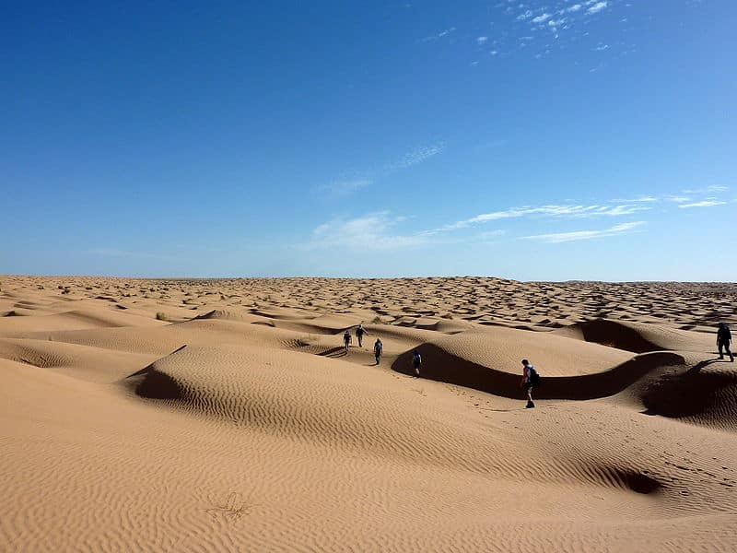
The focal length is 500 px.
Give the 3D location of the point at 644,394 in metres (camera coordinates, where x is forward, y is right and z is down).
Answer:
(15.12, 8.41, 3.58)

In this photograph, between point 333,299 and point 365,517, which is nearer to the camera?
point 365,517

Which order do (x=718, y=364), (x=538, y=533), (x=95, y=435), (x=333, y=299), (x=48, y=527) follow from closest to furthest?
1. (x=48, y=527)
2. (x=538, y=533)
3. (x=95, y=435)
4. (x=718, y=364)
5. (x=333, y=299)

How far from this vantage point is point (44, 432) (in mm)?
8203

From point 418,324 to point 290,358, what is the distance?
1661 centimetres

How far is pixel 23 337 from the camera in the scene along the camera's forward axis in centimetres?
2355

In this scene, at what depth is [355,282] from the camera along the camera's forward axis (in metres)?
79.1

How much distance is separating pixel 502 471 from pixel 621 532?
3.28m

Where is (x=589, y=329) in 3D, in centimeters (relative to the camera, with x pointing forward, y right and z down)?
(2805, 1247, 299)

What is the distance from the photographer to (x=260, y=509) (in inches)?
254

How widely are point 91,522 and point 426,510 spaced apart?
4289 mm

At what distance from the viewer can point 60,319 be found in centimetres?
2967

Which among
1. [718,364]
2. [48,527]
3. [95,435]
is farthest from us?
[718,364]

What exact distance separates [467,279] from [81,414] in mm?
67361

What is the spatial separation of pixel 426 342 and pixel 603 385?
799 cm

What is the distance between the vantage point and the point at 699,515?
23.6 feet

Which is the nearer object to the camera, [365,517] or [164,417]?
[365,517]

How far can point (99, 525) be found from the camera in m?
5.50

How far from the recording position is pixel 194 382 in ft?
43.9

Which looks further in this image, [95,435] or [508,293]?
[508,293]

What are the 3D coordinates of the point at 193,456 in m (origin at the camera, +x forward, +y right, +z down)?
(8.34, -2.93, 3.03)

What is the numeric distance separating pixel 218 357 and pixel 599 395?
42.2ft

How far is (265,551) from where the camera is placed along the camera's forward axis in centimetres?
543
